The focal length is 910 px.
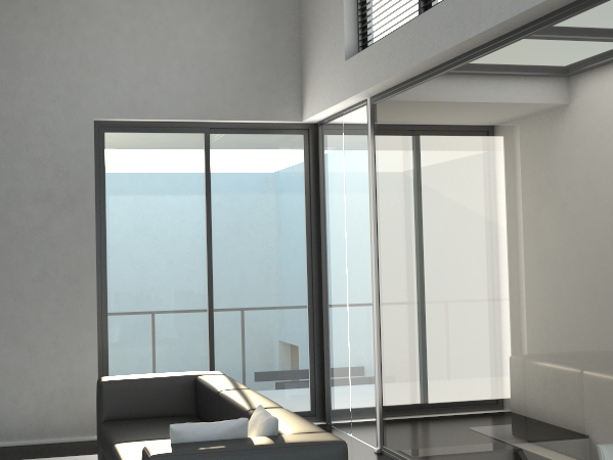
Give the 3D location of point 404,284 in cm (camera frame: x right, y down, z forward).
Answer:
(69, 38, 645)

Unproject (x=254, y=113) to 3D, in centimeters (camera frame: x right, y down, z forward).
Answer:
(-46, -103, 801)

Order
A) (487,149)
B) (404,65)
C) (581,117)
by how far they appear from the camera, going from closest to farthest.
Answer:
1. (581,117)
2. (487,149)
3. (404,65)

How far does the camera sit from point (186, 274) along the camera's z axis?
7882 millimetres

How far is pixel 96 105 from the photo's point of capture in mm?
7593

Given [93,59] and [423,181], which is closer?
[423,181]

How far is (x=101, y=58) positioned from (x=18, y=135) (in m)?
0.96

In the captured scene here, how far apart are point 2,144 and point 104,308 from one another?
1.62 m

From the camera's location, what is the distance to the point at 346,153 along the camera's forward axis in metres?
7.55

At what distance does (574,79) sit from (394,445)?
3.23 meters

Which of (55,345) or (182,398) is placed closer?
(182,398)

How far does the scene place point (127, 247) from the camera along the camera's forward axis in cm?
773

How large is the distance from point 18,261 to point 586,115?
189 inches

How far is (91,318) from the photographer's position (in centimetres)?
752

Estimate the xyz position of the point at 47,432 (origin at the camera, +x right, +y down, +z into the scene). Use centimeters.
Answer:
(-214, 168, 738)

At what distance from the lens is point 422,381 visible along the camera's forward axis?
20.4ft

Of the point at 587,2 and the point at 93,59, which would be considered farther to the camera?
the point at 93,59

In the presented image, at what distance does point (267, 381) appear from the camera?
26.6ft

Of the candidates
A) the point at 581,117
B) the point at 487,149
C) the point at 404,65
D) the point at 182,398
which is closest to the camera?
the point at 581,117

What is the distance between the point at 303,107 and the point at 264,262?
142 cm

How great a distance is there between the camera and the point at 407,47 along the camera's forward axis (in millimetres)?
5956

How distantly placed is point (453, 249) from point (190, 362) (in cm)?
305

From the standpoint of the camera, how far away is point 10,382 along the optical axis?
7.30m
